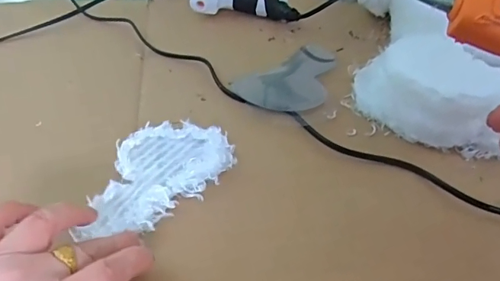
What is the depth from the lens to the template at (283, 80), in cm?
43.1
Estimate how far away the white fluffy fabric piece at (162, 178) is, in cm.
33.9
